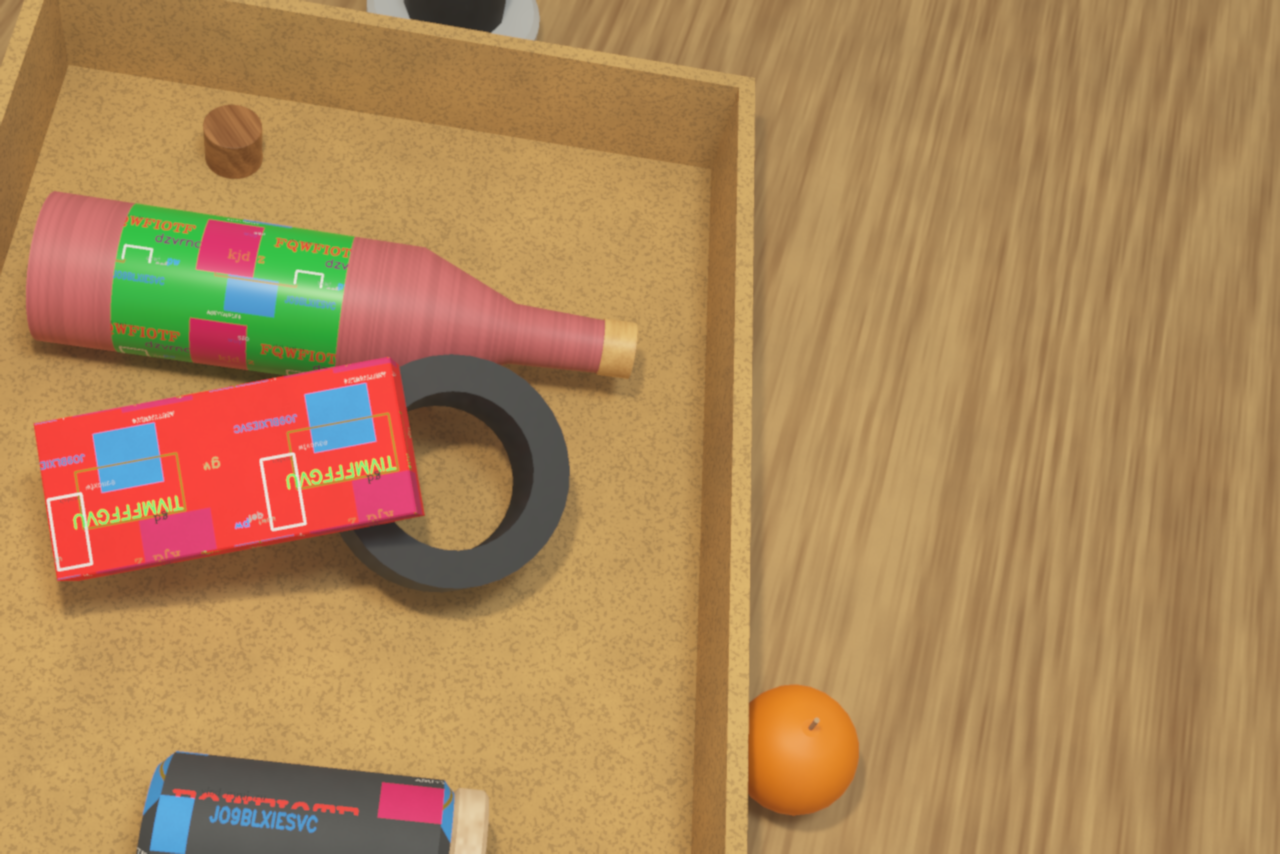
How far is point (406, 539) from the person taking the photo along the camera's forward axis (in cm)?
74.9

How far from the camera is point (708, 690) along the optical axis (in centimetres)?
76.6

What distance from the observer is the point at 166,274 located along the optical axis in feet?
2.56

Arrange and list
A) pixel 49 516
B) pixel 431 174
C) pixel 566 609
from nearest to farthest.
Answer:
pixel 49 516, pixel 566 609, pixel 431 174

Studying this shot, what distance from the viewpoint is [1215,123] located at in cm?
108.9

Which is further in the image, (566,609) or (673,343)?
(673,343)

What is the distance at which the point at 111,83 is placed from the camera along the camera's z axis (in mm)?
927

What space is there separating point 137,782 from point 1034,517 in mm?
490

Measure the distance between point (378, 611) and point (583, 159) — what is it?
1.054 ft

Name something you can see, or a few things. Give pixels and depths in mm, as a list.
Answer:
- cylinder [233, 141]: 887 mm
- bottle [280, 296]: 789 mm

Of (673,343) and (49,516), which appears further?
(673,343)

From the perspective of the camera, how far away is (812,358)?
92.2 cm

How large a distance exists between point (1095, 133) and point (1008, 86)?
2.57 inches

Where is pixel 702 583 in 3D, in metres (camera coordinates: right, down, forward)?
(0.032, 0.080, 0.819)

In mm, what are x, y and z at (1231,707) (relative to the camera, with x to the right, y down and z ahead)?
(315, 149, 853)

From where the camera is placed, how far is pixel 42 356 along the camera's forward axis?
2.711ft

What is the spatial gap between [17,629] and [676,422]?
0.35 m

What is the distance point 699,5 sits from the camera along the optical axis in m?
1.05
